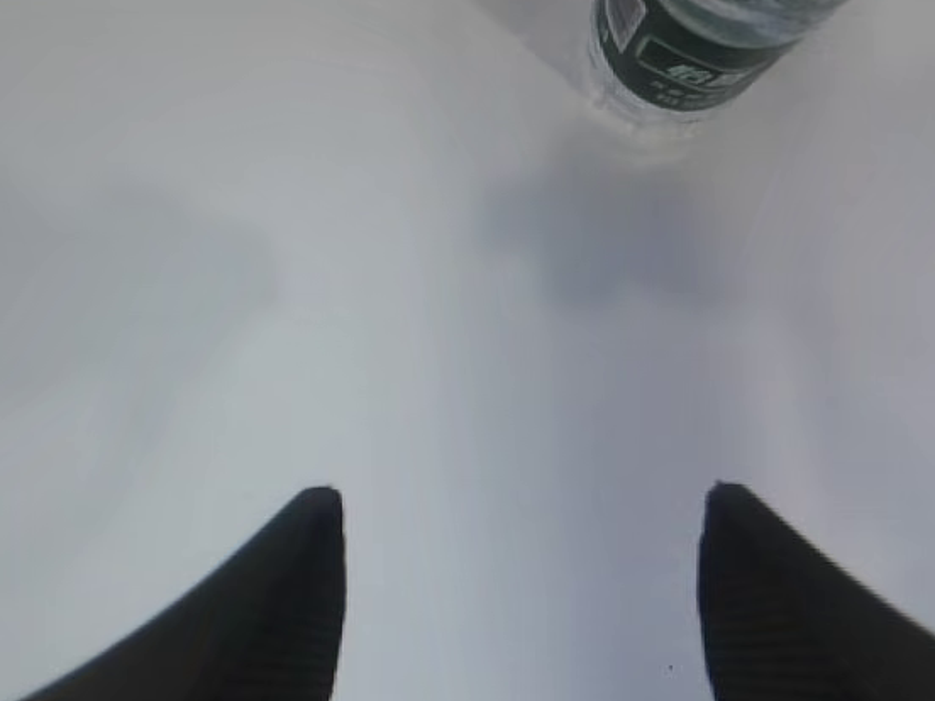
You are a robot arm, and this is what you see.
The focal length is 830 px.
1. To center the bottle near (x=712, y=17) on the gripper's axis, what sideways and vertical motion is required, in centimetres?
Go 4.6 centimetres to the right and 7.0 centimetres up.
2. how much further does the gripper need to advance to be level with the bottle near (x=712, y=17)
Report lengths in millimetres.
114 millimetres forward.
